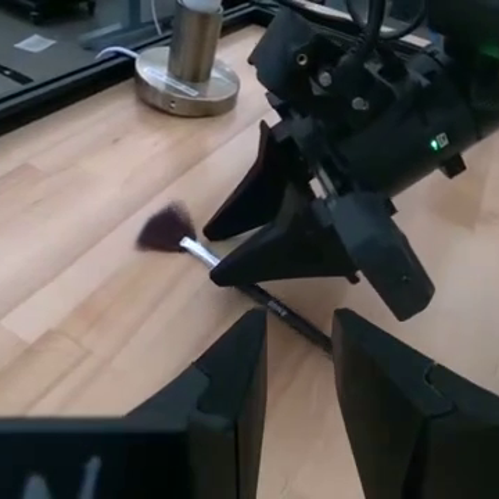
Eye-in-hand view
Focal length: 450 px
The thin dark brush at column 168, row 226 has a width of 3.3 cm.
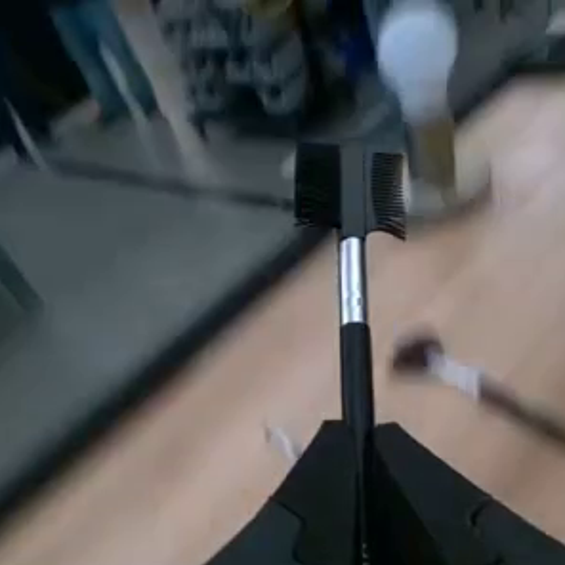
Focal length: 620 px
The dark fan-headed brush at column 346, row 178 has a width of 2.3 cm.
